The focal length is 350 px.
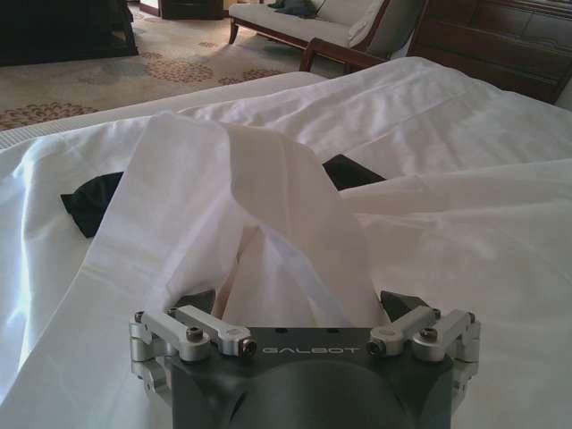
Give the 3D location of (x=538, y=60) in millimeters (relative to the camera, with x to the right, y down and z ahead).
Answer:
(1722, -1051, 2330)

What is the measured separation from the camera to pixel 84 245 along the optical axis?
0.419m

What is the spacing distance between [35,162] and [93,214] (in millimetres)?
142

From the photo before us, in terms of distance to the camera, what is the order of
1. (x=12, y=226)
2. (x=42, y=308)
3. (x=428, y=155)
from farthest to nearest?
(x=428, y=155), (x=12, y=226), (x=42, y=308)

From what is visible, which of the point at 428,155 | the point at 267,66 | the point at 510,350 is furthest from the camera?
the point at 267,66

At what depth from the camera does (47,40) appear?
8.853ft

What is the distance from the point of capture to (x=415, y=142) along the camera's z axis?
79.6cm

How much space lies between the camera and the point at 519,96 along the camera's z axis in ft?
4.140

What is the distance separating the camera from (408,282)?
12.43 inches

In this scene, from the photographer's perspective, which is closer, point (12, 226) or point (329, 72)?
point (12, 226)

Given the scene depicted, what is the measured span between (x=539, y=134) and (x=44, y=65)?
9.927 feet

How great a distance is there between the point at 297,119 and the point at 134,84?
6.946ft

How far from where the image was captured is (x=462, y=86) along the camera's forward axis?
1.229 m

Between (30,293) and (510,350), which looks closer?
(510,350)

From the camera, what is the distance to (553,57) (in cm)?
227.7

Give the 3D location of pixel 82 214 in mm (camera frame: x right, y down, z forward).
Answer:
(-255, -2, 446)

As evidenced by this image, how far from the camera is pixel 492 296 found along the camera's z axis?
29.3 cm

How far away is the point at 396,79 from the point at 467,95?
24.0 cm

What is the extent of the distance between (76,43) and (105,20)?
14.25 inches

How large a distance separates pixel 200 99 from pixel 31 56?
2.089 meters

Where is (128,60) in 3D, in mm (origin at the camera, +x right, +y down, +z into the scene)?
(-1261, -1289, 2860)

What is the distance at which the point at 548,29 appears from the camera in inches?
88.42

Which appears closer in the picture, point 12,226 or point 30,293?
point 30,293
